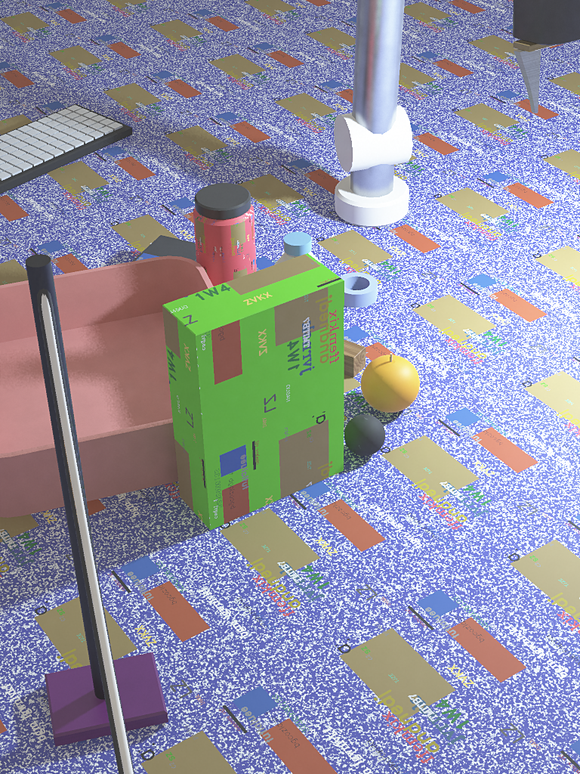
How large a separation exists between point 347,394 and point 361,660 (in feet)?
1.26

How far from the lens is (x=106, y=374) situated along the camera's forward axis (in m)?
1.50

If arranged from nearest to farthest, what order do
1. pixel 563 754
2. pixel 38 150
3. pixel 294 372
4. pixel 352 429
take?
pixel 563 754, pixel 294 372, pixel 352 429, pixel 38 150

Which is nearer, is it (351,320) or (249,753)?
(249,753)

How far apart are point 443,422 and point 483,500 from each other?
0.421 feet

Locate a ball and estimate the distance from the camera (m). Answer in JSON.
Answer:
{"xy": [364, 434], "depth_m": 1.356}

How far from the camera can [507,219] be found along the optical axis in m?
1.77

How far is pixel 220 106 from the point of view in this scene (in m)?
2.08

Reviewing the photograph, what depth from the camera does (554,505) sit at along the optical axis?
1.32 meters

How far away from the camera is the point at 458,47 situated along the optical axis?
2.25 m

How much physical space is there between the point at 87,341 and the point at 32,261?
695 millimetres

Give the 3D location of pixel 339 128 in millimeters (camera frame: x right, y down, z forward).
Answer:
(64, -336, 1734)

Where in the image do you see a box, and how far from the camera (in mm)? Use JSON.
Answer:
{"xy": [257, 387], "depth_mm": 1235}

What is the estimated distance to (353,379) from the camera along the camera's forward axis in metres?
1.49

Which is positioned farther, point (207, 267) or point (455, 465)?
point (207, 267)

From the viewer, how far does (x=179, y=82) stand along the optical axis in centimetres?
216.0

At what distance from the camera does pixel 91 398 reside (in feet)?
4.82

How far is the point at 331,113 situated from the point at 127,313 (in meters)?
0.62

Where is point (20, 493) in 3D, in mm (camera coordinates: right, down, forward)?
(-263, 104, 1304)
